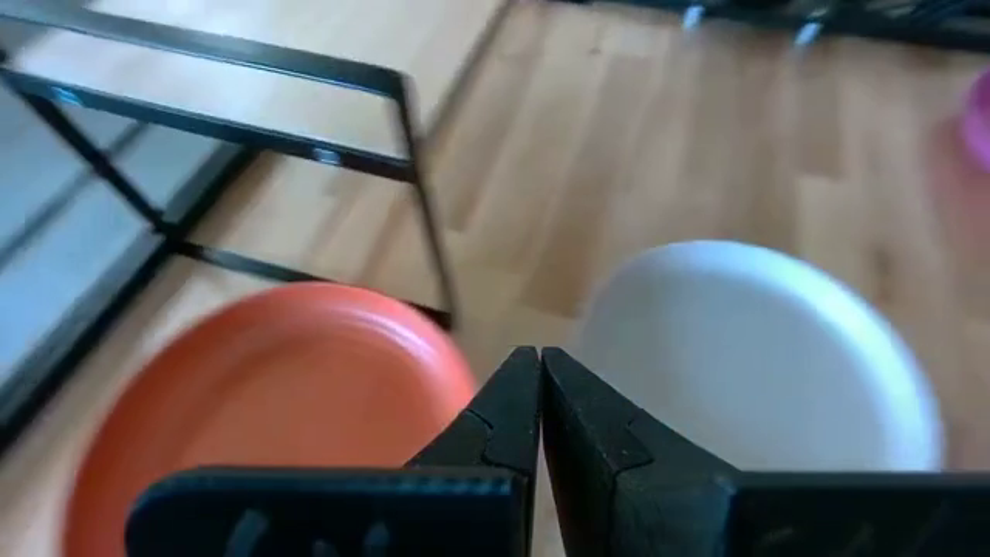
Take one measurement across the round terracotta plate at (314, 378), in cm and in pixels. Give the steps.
Real size: about 18.7 cm
Opposite edges: (84, 459), (450, 339)
Size in the image = sqrt((450 - 84)^2 + (459 - 339)^2) = 385 px
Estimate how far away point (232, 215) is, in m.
0.36
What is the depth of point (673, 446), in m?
0.06
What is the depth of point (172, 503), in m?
0.03
